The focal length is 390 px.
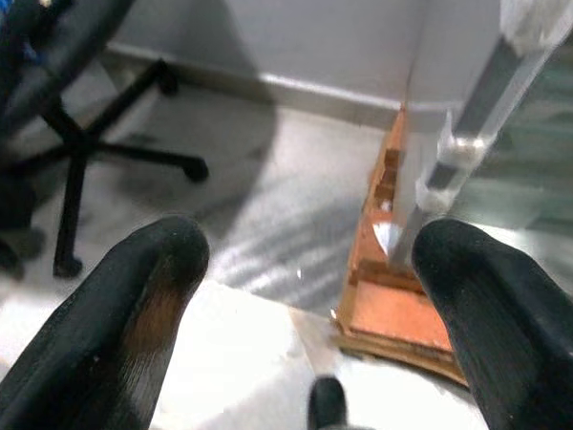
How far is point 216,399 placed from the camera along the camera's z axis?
71.9 centimetres

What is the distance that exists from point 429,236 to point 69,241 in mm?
894

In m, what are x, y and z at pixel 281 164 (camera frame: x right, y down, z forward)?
(-0.013, -0.118, 0.925)

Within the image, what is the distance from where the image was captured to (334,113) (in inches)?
37.22

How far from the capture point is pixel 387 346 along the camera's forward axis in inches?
27.12

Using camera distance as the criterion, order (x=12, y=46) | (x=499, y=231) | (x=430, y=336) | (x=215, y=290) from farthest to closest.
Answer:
(x=215, y=290), (x=430, y=336), (x=499, y=231), (x=12, y=46)

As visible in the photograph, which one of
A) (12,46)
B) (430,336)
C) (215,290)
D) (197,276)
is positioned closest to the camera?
(197,276)

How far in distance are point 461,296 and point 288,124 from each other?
920 mm

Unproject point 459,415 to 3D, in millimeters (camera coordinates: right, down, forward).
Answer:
(299, 346, 674)

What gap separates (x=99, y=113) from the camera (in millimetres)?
915

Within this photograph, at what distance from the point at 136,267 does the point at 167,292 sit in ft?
0.036

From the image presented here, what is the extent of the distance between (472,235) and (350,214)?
78.5 centimetres

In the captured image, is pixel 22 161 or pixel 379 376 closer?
pixel 379 376

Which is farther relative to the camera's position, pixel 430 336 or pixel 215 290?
pixel 215 290

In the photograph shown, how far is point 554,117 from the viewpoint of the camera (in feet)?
1.190

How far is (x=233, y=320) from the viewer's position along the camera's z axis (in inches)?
30.88

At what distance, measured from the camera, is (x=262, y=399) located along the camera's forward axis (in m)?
0.711

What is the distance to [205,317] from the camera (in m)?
0.793

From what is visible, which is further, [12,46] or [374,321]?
[374,321]

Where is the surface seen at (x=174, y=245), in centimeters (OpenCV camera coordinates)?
(-2.4, 0.6, 8.4)

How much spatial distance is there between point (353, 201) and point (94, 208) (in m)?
0.600

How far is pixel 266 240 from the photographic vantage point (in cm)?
85.5

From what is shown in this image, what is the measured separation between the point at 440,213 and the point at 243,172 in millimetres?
597
